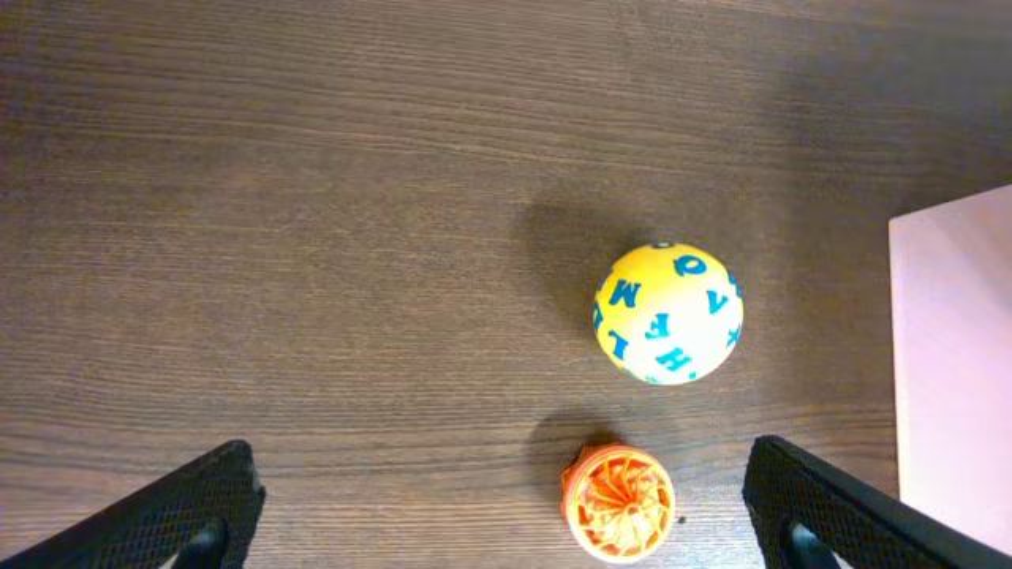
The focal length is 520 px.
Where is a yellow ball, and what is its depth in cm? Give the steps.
Pixel: (669, 308)
Edges: (593, 312), (742, 312)
Size in the image = 742 - 593 = 149 px
Physical size ≈ 6.3 cm
Depth = focal length · physical size / size in the image = 520 · 6.3 / 149 = 22.0 cm
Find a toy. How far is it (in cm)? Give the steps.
Pixel: (617, 482)
Edges: (562, 503), (674, 503)
Size in the image = 674 - 562 = 112 px
Physical size ≈ 5.3 cm
Depth = focal length · physical size / size in the image = 520 · 5.3 / 112 = 24.6 cm
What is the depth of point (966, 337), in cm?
24.3
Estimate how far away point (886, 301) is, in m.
0.296
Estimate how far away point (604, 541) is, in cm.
23.4
